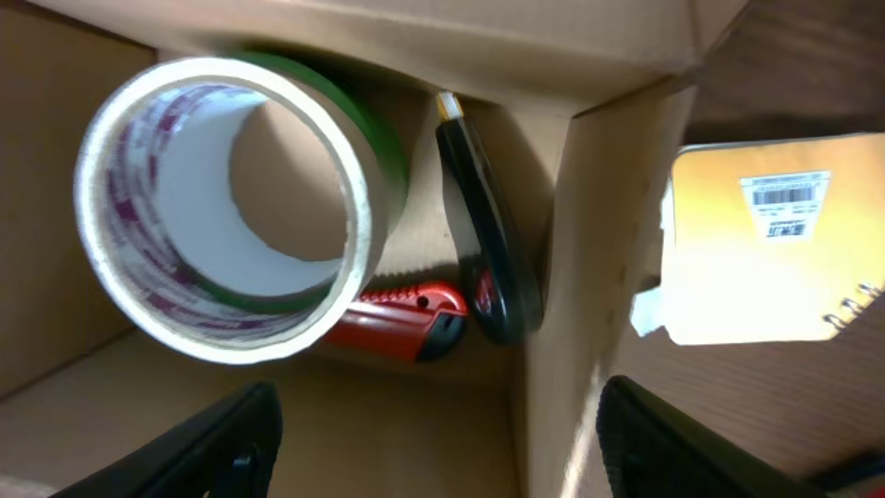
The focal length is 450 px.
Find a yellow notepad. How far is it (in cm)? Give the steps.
Location: (768, 249)
Endpoints: (754, 141), (761, 342)
Size in pixels = √((761 - 754)² + (342 - 141)²) = 201 px
Physical size ≈ 8.2 cm
Distance = focal length × physical size / size in pixels = 450 × 8.2 / 201 = 18.4 cm
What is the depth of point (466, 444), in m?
0.179
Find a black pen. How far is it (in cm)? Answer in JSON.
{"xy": [476, 237], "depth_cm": 16.3}
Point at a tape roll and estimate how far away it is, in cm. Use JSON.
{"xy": [227, 208], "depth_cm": 19.8}
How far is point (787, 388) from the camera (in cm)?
20.4
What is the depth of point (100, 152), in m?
0.130
